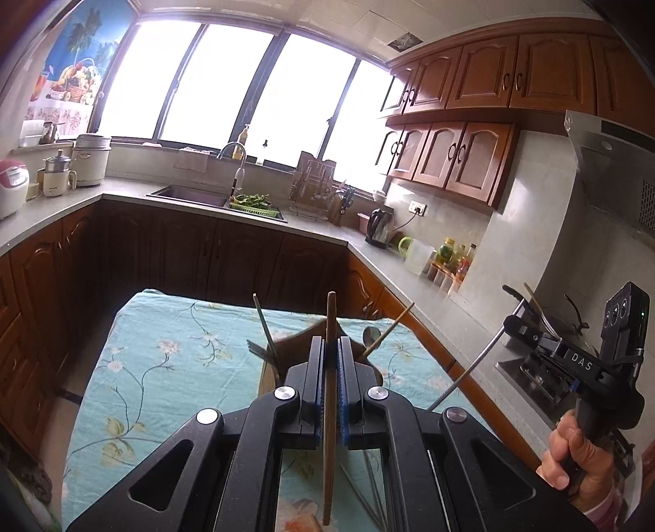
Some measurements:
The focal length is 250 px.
Determine whether the wooden holder at (285,352) is positioned at a distance of less than 13 centimetres from the camera. -> No
How much distance separates the camera from the spot at (279,183)? Reply in plain English. -> Its depth is about 162.6 centimetres.
distance from camera to the floral cloth at (171,360)? Reply in plain English. -> Estimated at 35.8 centimetres.
What is the Euclidean distance between the wooden holder at (285,352) and the floral cloth at (171,360)? Reply in plain English. -> Just about 23.6 centimetres.
Need depth of the spot at (409,186) from the camera. Reply in plain English. -> The camera is 183.5 centimetres from the spot at (409,186).
For this image, is the spot at (231,271) less than 200 centimetres away from the camera? -> Yes
